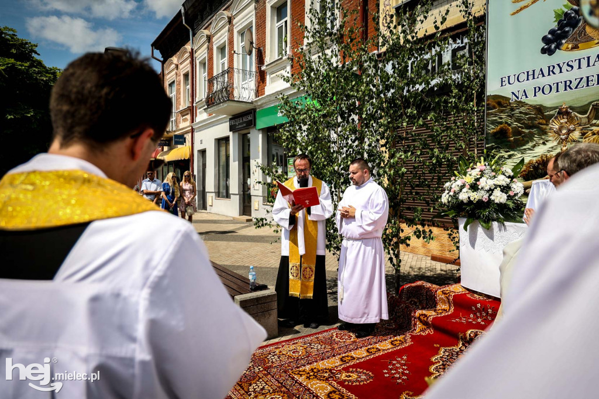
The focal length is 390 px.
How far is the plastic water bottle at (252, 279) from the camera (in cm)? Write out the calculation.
Edges: (251, 265), (253, 290)
Real size ≈ 29.5 cm
Apparent size = √((253 − 251)² + (290 − 265)²) = 25 px
Depth = focal length × real size ÷ apparent size = 390 × 29.5 ÷ 25 = 460.2 cm
